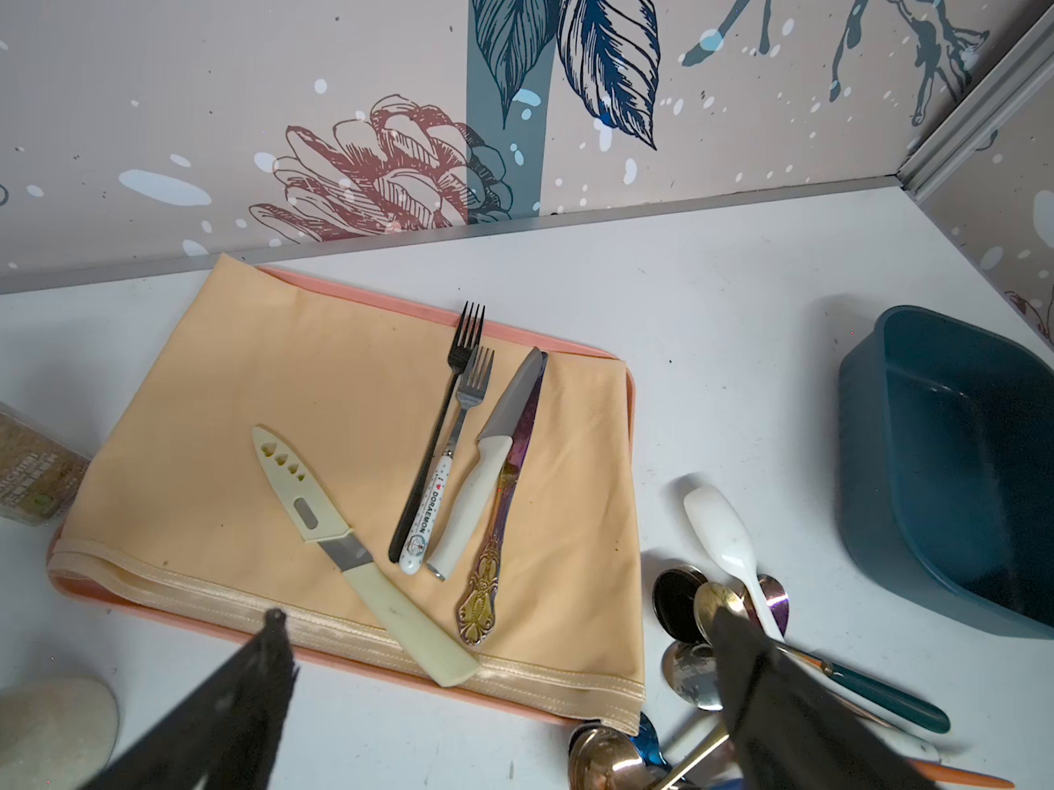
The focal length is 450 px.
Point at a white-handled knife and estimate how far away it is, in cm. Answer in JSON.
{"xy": [442, 656], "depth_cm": 27.9}
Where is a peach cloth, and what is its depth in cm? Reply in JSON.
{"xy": [178, 530], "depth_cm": 30.6}
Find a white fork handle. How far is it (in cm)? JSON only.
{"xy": [420, 530], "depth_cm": 31.4}
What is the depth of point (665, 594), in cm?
30.9
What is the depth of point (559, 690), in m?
0.283
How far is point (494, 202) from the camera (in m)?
0.505
